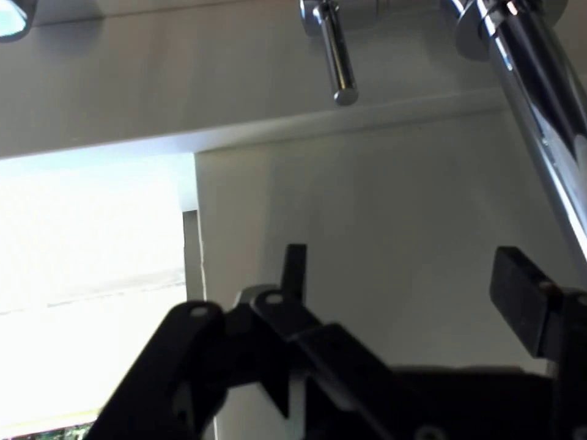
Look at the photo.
> If you measured from the camera, would the surface at (586,335) or the surface at (391,359) be closer?
surface at (586,335)
> Can you tell how far the surface at (383,308) is from the camera, in centimeters? Leave out the unit.
23.9
> in the picture how much farther away the surface at (558,258) is than the lever seen at (340,61)
Report lengths in centimeters. Leave out the unit.
3.7
> At what distance from the camera does the surface at (357,320) appear, in centimeters? Leave out the unit.
23.7
> distance camera the surface at (340,406)
Report lengths in centimeters. Leave out the unit.
8.2
> How far is the surface at (412,88) from me, looking through this camera, in centimeters? Leave out the unit.
26.8
> Q: distance between the lever seen at (340,61) and the surface at (391,359), in centimeters? Leave out the unit.
15.0
